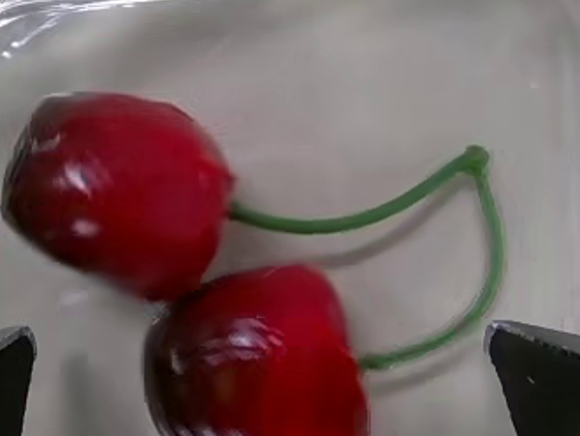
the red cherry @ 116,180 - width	3.0 cm
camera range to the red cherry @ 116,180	8.9 cm
